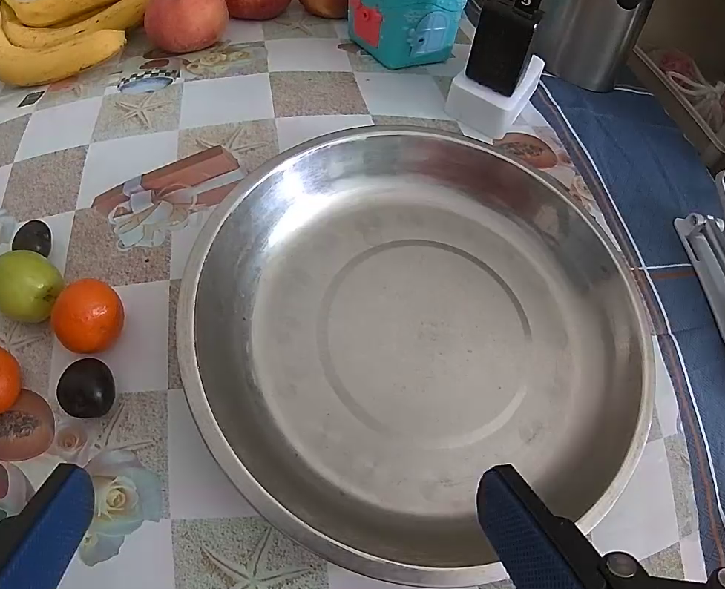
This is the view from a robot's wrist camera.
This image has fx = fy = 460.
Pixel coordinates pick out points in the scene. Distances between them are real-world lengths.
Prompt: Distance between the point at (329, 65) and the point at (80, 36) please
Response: Close to 23.1 centimetres.

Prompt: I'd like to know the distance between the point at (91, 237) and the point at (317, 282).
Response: Best guess: 13.8 centimetres.

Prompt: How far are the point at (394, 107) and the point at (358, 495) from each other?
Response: About 26.0 centimetres, straight-line.

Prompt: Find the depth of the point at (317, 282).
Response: Depth: 23.3 centimetres.

